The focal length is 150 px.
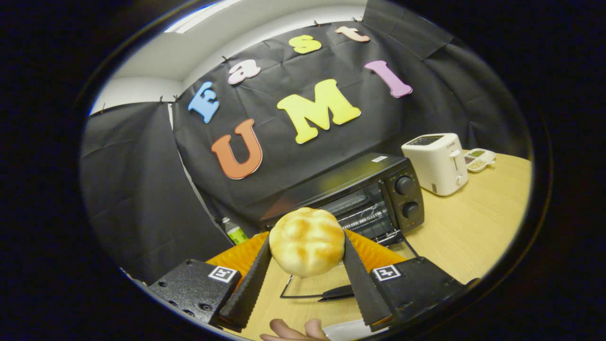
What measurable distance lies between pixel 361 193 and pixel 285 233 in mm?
404

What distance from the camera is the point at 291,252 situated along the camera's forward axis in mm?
100

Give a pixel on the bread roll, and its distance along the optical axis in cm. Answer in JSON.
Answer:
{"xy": [307, 242], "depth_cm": 10.8}

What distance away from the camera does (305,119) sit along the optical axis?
27.80 inches

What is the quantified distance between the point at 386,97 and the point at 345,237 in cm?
79.4

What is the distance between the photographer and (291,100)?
2.354 feet

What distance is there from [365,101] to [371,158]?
47.1 centimetres

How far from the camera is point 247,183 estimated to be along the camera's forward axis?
73.4cm

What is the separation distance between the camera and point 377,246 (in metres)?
0.101

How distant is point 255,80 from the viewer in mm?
729

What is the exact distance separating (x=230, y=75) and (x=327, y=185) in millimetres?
1101

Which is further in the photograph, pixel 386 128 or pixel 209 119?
pixel 209 119

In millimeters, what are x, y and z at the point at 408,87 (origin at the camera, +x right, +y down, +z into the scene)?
(569, -549, 566)

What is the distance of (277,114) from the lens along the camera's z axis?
733 mm

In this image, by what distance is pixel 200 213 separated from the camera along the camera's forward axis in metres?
0.716

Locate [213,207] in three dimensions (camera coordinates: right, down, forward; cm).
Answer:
(-56.9, 24.0, 77.1)

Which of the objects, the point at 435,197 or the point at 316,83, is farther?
the point at 316,83

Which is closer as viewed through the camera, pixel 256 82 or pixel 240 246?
pixel 240 246
